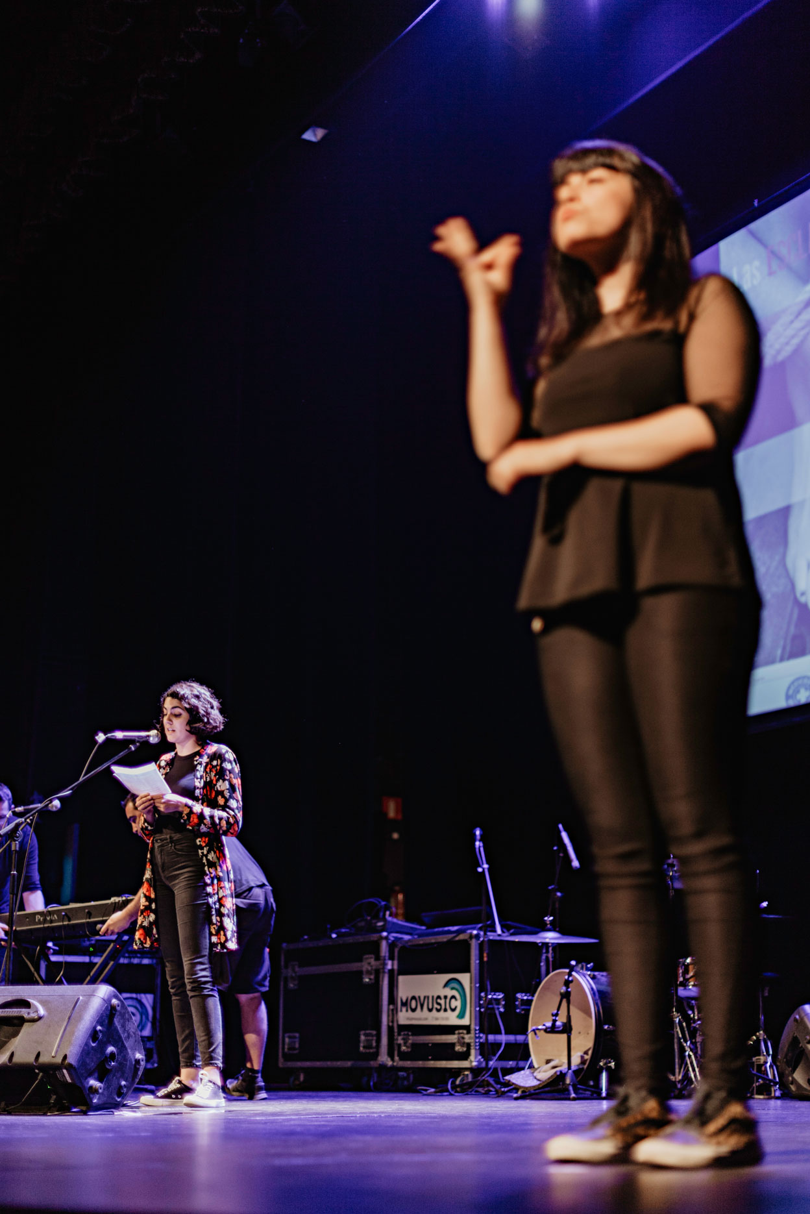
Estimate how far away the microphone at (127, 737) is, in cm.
421.1
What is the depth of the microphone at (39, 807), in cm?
443.0
